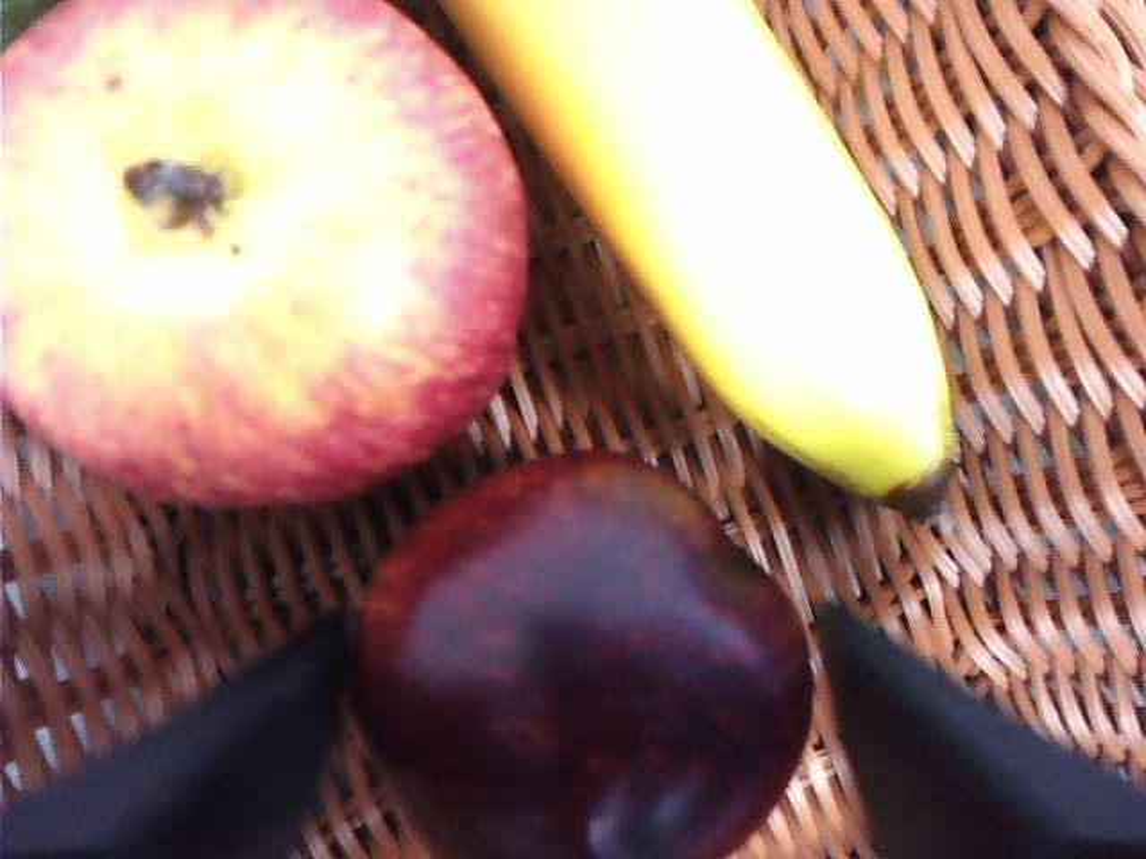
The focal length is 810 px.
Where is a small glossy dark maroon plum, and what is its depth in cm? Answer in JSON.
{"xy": [582, 654], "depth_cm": 9.2}
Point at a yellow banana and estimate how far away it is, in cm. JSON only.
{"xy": [717, 215], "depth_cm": 11.1}
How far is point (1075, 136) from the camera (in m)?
0.112
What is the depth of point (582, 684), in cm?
9.1
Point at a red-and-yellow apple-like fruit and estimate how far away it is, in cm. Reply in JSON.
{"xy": [253, 242], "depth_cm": 8.6}
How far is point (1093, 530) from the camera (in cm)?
12.4
